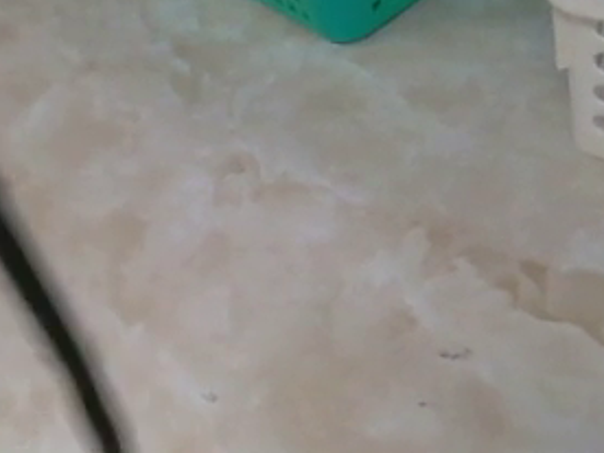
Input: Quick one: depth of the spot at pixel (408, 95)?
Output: 37.7 centimeters.
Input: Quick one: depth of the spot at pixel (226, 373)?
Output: 30.6 centimeters.
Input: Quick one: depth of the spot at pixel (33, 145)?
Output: 40.8 centimeters.
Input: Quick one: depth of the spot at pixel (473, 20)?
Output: 39.8 centimeters.
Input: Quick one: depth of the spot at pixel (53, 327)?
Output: 34.6 centimeters.
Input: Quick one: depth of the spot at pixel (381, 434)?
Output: 28.1 centimeters.
